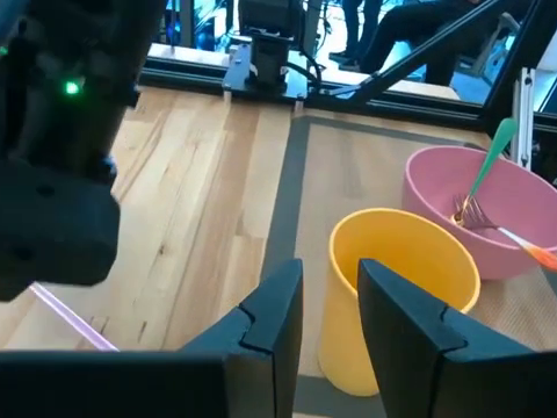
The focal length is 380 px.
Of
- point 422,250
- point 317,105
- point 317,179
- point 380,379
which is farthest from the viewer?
point 317,105

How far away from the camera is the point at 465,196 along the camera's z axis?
393 mm

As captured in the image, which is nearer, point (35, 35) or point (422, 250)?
point (35, 35)

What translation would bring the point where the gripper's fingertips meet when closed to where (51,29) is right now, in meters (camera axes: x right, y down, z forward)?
(-0.104, -0.090, 0.042)

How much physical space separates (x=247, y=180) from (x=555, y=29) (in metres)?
0.460

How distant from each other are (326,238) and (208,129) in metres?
0.238

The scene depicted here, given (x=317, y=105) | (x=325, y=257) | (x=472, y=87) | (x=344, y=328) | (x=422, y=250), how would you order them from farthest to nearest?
(x=472, y=87)
(x=317, y=105)
(x=325, y=257)
(x=422, y=250)
(x=344, y=328)

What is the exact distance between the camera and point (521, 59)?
513mm

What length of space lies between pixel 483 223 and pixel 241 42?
401 millimetres

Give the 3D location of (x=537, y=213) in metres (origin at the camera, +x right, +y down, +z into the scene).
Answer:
(0.248, 0.004, 0.343)

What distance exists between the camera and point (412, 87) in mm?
675

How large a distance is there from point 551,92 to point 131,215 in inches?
119.20

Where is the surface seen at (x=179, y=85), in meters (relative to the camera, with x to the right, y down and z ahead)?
(-0.150, -0.189, 0.582)

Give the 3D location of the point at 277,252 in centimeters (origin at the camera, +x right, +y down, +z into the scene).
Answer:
(0.0, 4.0, 34.5)

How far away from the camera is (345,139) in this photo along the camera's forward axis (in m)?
0.519

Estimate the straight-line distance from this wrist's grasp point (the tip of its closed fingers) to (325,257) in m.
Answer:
0.239

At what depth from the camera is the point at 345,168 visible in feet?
1.522

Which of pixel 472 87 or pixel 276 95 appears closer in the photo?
pixel 276 95

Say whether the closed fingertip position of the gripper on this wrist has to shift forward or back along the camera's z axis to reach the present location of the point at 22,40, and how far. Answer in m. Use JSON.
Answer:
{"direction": "forward", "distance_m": 0.040}

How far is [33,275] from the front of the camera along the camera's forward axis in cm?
15.1

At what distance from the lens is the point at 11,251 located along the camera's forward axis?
0.143m

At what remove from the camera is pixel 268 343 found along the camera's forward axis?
2.38 inches

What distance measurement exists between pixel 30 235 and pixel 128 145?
331mm

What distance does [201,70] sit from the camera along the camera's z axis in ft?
2.004

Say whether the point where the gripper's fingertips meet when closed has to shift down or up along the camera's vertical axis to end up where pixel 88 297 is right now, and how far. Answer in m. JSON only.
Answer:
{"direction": "down", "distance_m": 0.047}

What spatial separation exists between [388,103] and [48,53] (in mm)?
518
